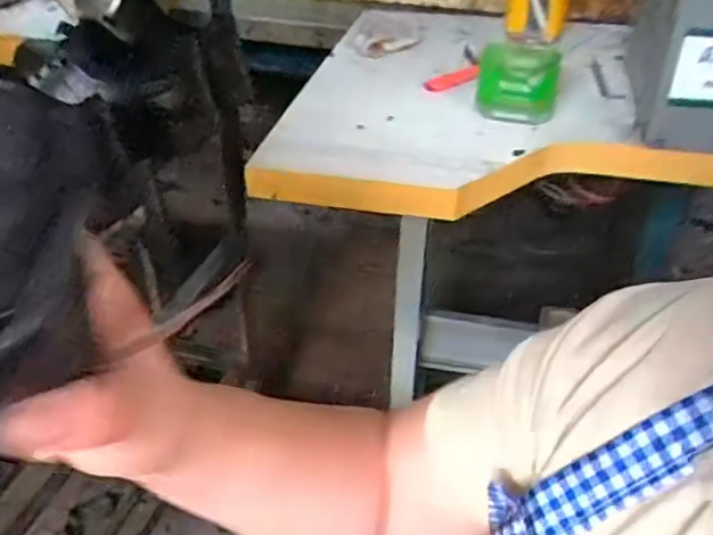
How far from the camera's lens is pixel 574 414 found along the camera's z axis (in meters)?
0.302

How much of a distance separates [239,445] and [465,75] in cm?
66.4

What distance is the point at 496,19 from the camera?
1.103 m

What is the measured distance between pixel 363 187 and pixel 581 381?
430 millimetres

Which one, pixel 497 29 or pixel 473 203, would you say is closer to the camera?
pixel 473 203

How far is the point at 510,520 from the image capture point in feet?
1.048

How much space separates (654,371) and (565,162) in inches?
19.90

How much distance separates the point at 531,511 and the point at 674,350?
0.096 meters

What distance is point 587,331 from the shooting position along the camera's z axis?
1.050ft

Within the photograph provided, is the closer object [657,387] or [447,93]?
[657,387]

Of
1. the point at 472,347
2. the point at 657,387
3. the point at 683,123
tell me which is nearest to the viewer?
the point at 657,387

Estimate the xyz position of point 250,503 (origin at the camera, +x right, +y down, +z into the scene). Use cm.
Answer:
(-5.6, 12.5, 35.9)

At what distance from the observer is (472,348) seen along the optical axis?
1335 mm

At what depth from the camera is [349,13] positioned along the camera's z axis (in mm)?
1452

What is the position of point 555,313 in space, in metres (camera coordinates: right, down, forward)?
(0.345, 0.080, 1.180)

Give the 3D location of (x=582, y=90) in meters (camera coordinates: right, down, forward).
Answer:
(0.275, -0.215, 0.826)

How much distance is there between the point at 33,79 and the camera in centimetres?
69.3

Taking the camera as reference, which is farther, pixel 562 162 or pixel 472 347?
pixel 472 347

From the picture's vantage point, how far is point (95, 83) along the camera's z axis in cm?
67.3

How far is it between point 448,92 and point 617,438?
0.640 metres

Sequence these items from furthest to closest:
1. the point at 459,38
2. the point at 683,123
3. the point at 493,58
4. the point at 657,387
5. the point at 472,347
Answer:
the point at 472,347, the point at 459,38, the point at 493,58, the point at 683,123, the point at 657,387

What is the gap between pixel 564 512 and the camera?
29.2 centimetres

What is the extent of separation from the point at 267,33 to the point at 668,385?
1.081 m
